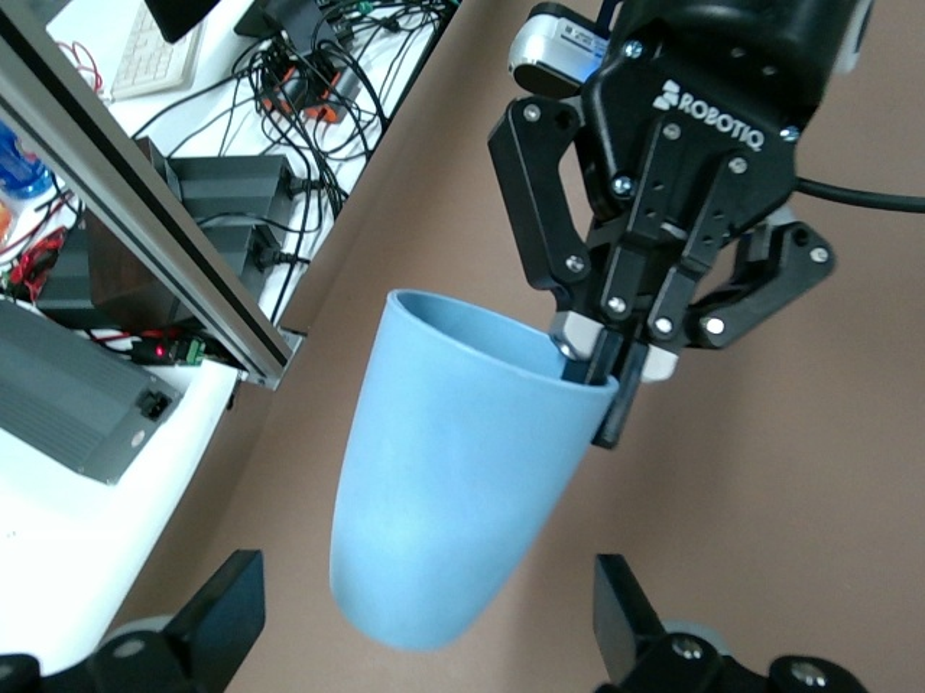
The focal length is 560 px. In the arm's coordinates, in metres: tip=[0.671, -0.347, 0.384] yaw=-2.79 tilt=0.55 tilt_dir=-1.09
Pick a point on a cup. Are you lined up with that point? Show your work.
Cup: pixel (441, 493)
Spot straight below the gripper: (447, 574)
Gap right in the image ≈ 0.001 m
Gap up in the image ≈ 0.023 m
Image right, in the arm's axes = (cos(yaw), sin(yaw)) = (cos(-2.79), sin(-2.79)) = (-0.939, -0.344)
Image up, in the arm's axes = (-sin(yaw), cos(yaw)) = (0.344, -0.939)
Move = gap right · image right + gap up · image up = 0.001 · (-0.939, -0.344) + 0.023 · (0.344, -0.939) = (0.007, -0.022) m
New position = tip + move = (0.671, -0.347) + (0.007, -0.022) = (0.678, -0.369) m
Distance to move = √(0.007² + (-0.022)²) = 0.023 m
Lined up (within 0.02 m)? 0.023 ≥ 0.02, so no
